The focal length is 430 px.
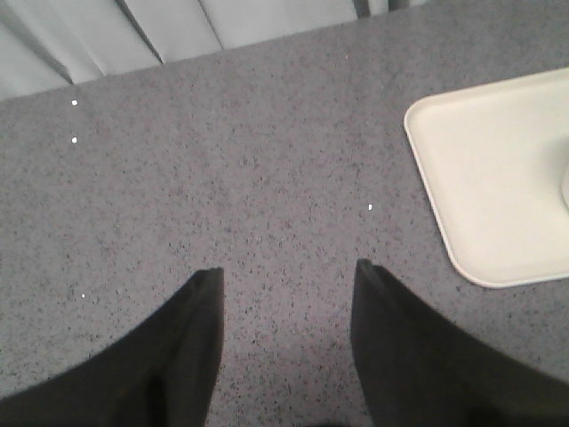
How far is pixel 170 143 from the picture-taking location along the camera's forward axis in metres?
0.533

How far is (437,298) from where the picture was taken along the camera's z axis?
1.195 ft

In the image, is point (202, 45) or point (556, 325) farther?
point (202, 45)

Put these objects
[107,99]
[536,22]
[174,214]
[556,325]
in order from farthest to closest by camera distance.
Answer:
1. [107,99]
2. [536,22]
3. [174,214]
4. [556,325]

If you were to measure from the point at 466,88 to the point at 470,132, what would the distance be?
6.6cm

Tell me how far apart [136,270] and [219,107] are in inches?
8.93

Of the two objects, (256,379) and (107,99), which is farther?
(107,99)

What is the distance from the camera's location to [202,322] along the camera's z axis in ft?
0.318

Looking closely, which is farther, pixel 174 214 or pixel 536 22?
pixel 536 22

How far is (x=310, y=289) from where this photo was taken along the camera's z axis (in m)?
0.391

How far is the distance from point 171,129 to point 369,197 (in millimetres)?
268

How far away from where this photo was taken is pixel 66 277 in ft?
1.495

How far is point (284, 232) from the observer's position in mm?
431

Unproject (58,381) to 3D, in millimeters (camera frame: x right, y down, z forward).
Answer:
(-35, 29, 67)

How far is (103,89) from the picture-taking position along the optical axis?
2.039 ft

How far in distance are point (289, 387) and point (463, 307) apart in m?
0.155

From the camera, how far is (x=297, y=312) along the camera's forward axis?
0.383 metres

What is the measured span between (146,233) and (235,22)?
0.313 metres

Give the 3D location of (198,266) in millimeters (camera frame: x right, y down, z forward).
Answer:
(-85, 72, 429)

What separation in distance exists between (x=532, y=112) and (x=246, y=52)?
0.358m

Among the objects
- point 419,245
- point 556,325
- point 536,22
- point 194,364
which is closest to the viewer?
point 194,364

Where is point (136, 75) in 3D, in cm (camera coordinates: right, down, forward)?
(-21.2, -16.8, 62.4)

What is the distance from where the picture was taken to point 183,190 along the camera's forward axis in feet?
1.599
